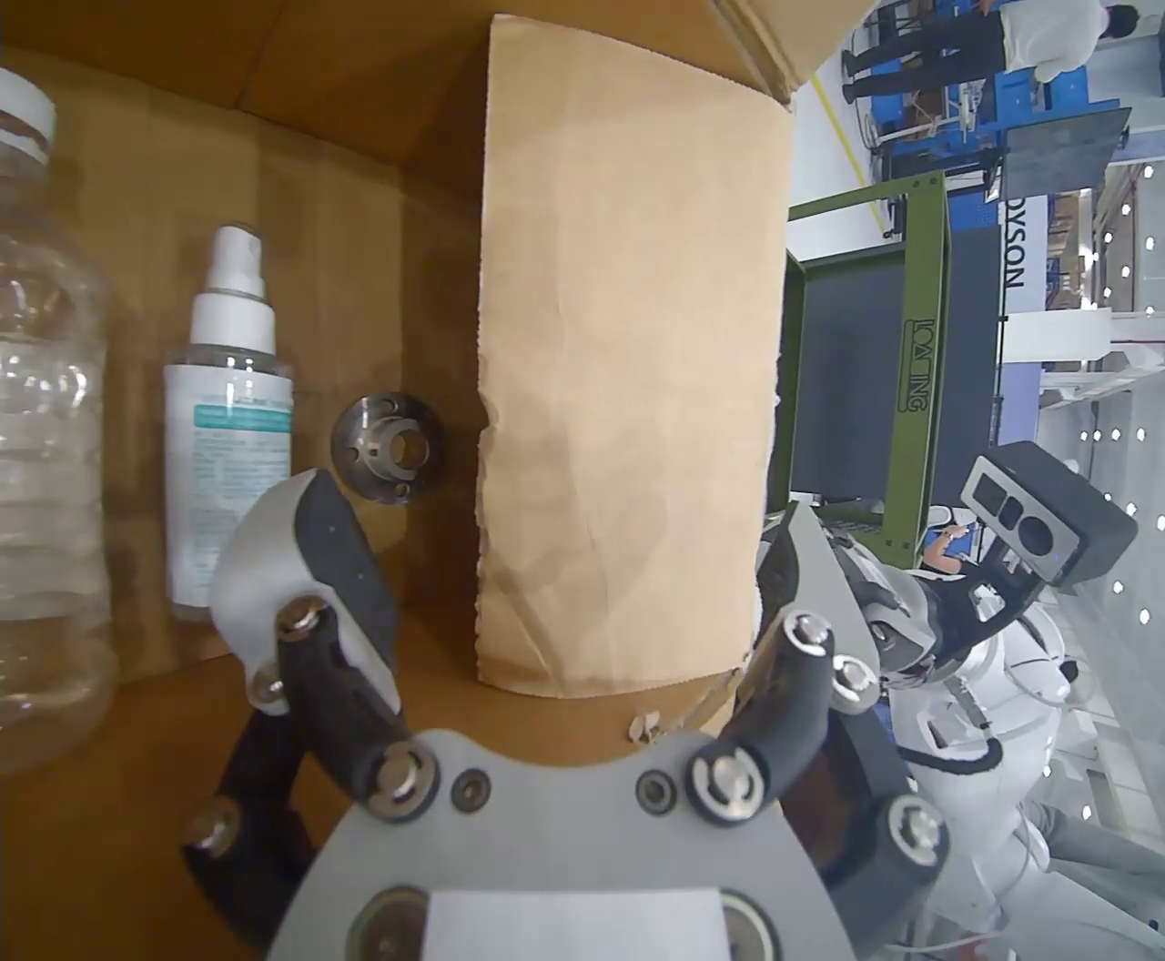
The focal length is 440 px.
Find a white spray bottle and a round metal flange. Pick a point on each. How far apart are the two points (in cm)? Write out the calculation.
White spray bottle: at (228, 391), depth ≈ 14.2 cm
Round metal flange: at (386, 441), depth ≈ 20.3 cm
Offset in the image plane ≈ 3.1 cm
Depth offset = 20.3 - 14.2 = 6.1 cm
Straight-line distance = √(offset in the image plane² + depth offset²) = √(3.1² + 6.1²) = 6.8 cm
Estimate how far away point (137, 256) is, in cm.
14.5
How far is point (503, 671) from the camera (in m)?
0.166
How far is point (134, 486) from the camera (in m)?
0.151
